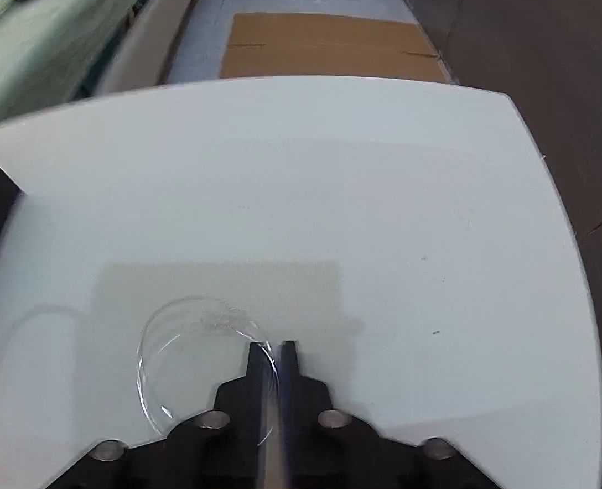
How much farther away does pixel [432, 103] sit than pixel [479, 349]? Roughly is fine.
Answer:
6 centimetres
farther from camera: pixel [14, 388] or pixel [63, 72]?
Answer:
pixel [63, 72]
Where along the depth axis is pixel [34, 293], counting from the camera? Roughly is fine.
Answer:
13 centimetres
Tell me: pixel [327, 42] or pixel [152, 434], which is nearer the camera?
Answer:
pixel [152, 434]
